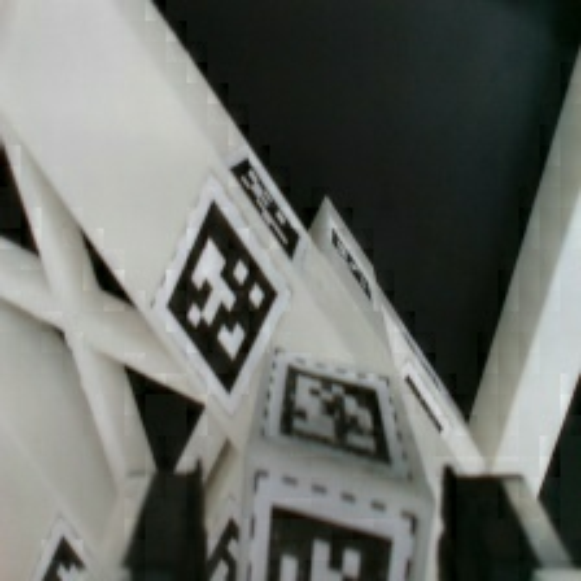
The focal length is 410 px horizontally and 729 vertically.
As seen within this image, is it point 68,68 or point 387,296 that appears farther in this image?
point 387,296

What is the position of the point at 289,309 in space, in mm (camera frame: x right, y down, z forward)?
(-1, 3, 95)

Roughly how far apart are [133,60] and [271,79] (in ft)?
0.33

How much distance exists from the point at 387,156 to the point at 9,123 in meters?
0.14

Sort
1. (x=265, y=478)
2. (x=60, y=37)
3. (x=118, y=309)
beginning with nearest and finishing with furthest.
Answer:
1. (x=265, y=478)
2. (x=60, y=37)
3. (x=118, y=309)

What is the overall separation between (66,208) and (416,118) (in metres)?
0.14

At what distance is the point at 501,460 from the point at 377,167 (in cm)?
8.6

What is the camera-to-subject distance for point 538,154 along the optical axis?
17.8cm

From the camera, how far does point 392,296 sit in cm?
19.2

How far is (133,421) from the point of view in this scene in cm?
12.2

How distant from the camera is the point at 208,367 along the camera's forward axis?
0.10 meters

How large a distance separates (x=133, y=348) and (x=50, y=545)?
0.126 ft

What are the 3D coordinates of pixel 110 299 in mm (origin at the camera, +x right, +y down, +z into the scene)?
(-53, 2, 118)

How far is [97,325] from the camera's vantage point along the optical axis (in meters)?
0.11

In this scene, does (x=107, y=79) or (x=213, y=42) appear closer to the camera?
(x=107, y=79)

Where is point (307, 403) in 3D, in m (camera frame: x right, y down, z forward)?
(0.002, 0.012, 0.078)

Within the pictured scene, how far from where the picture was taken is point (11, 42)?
0.299 ft

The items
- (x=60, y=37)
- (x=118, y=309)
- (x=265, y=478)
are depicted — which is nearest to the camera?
(x=265, y=478)

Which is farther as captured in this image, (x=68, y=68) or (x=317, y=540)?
(x=68, y=68)

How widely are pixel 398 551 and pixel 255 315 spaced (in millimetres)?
45

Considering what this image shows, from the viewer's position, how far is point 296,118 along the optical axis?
0.18 metres

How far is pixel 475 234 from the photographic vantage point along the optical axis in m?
0.18

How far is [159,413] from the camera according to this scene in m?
0.21
